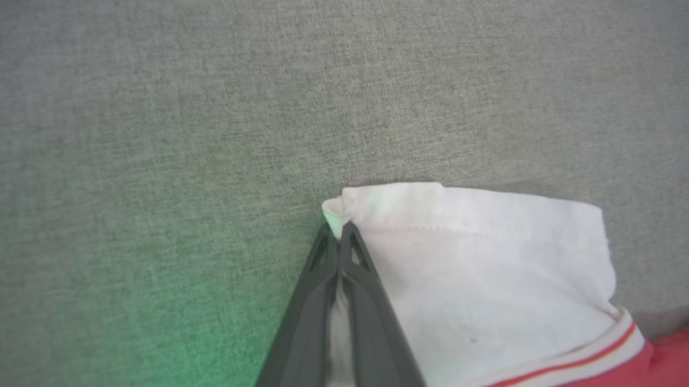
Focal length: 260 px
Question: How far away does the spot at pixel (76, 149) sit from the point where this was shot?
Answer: 0.090 meters

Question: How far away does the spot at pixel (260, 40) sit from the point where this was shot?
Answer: 0.104 meters

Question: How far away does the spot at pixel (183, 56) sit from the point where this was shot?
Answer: 0.098 meters

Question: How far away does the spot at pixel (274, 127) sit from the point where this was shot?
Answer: 0.104 meters

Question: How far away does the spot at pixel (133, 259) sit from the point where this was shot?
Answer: 0.093 meters

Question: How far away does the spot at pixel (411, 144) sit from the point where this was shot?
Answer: 0.116 meters

